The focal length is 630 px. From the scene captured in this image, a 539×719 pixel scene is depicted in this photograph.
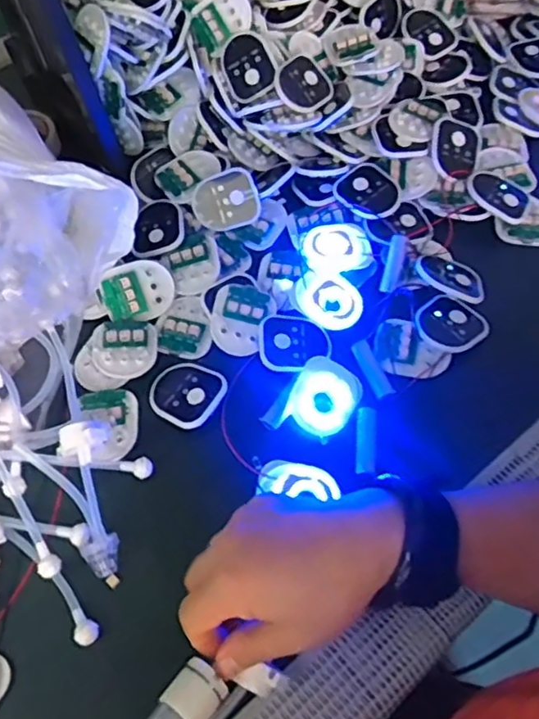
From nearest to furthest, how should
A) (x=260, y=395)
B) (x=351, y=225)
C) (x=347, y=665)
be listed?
(x=347, y=665), (x=260, y=395), (x=351, y=225)

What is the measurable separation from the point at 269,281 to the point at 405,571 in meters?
0.27

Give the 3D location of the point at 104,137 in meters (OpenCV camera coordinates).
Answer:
(-0.145, -0.195, 0.539)

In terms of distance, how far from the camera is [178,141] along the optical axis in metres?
0.57

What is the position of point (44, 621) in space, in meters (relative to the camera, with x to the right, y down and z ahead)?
(-0.143, 0.166, 0.413)

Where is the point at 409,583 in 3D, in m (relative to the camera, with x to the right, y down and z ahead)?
(0.074, 0.117, 0.343)

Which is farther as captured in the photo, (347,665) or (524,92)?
(524,92)

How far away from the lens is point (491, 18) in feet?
2.23

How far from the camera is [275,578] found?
0.33 metres

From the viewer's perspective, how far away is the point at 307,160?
0.61m

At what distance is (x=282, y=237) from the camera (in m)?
0.56

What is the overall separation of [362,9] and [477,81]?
14.3 centimetres

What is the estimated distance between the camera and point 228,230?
56.7 centimetres

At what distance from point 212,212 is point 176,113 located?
0.10 meters

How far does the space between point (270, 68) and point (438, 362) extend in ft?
0.97

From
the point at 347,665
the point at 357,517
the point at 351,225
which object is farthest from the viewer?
the point at 351,225

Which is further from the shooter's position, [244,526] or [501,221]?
[501,221]

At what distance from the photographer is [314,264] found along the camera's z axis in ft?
1.73

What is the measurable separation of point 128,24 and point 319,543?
43.8 cm

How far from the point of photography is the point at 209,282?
523mm

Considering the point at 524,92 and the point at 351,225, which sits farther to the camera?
the point at 524,92

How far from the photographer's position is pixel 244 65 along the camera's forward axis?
0.55 meters

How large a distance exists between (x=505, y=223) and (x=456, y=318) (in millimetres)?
114
